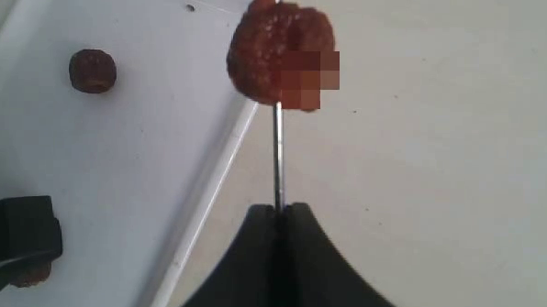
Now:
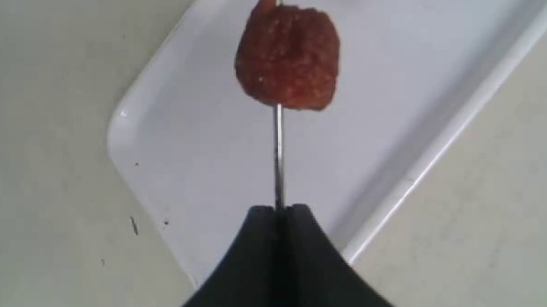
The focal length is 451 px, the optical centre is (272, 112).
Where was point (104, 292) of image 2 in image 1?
out of view
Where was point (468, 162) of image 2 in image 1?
[223, 232]
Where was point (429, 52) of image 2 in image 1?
[179, 138]
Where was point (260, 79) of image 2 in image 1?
moved
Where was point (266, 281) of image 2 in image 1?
on the gripper
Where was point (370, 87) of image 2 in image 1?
[137, 179]
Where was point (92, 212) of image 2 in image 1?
out of view
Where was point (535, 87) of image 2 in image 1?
[260, 156]
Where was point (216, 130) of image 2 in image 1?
out of view
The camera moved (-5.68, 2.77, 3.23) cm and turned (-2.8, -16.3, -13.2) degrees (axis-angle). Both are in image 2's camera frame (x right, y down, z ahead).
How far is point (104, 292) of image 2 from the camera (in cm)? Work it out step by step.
Same point in image 1: out of view, so can't triangulate
Estimated depth ≈ 28.2 cm
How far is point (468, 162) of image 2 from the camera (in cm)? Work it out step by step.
Same point in image 1: (223, 232)
Lens distortion: small
Corrected for the turn = (223, 232) rotated by (2.8, 16.3, 13.2) degrees = (327, 209)
Parallax in x = 327 − 468 = -141 px
Pixels from centre = 327 − 272 = 55 px
Depth = (focal length × move right − pixels from centre × move ahead) / parallax = (451 × (-5.68) − 55 × 3.23) / (-141) = (-2561.68 − 177.65) / (-141) = -2739.33 / (-141) = 19.4 cm
